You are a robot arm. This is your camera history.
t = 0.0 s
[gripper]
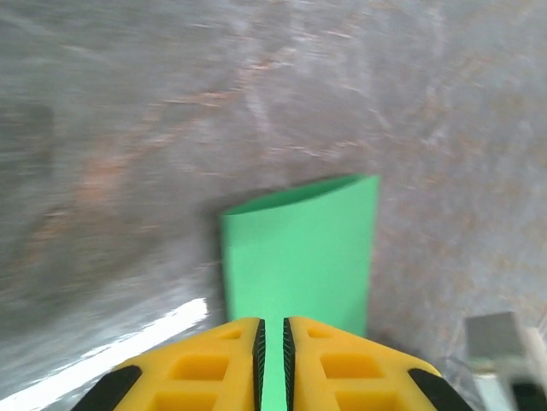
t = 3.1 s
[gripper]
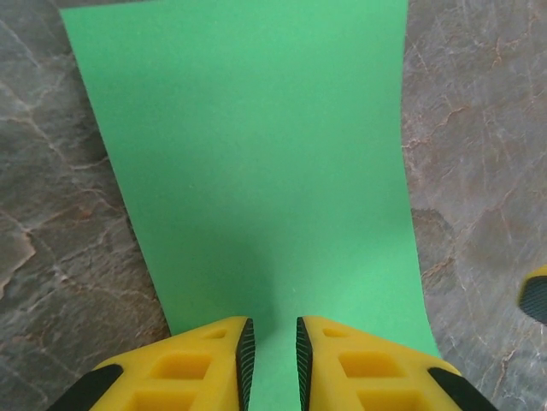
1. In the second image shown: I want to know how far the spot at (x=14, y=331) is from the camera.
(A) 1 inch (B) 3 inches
(B)
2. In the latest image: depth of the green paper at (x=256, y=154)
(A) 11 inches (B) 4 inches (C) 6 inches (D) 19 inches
(B)
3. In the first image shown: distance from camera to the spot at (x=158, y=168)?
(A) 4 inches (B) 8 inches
(A)
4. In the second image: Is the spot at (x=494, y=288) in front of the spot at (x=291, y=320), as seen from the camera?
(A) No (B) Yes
(A)
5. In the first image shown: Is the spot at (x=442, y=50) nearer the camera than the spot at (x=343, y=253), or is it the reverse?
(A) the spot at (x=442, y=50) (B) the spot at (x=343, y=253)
(B)
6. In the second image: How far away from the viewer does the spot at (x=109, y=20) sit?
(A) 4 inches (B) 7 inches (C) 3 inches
(C)
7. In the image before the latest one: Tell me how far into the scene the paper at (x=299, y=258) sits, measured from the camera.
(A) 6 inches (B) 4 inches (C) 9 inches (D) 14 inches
(A)
